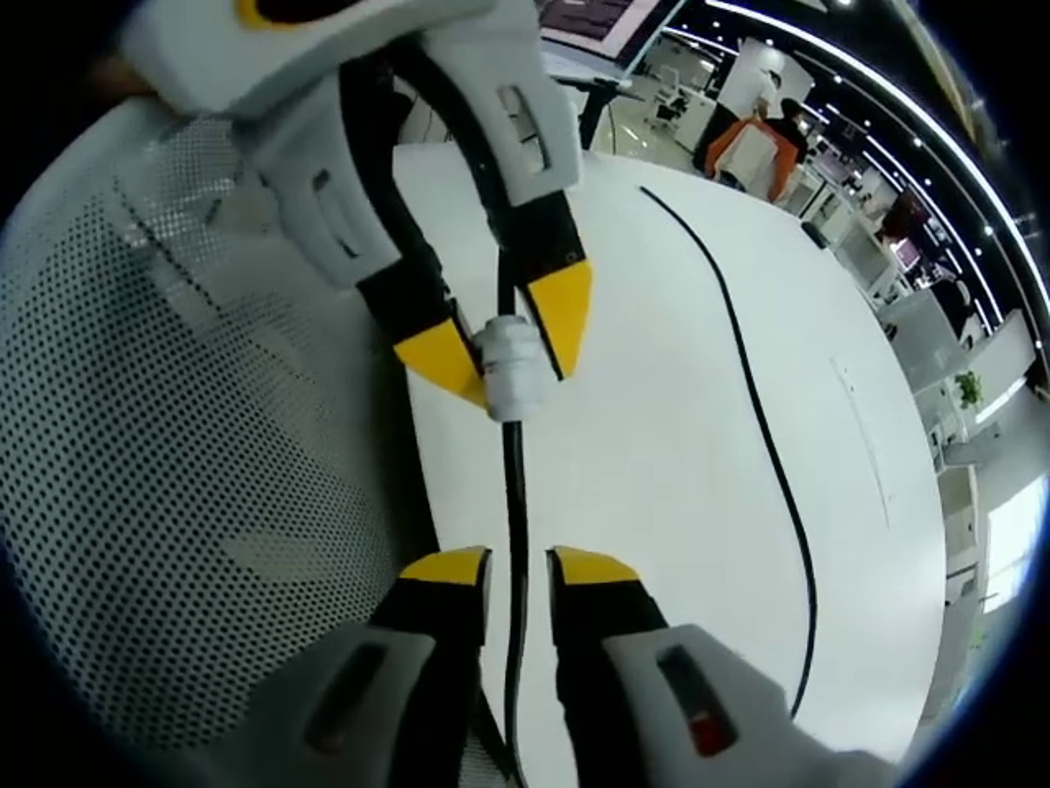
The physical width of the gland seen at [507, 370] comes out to 0.02 m.
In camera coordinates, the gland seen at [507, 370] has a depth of 0.11 m.
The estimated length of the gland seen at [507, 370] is 0.03 m.
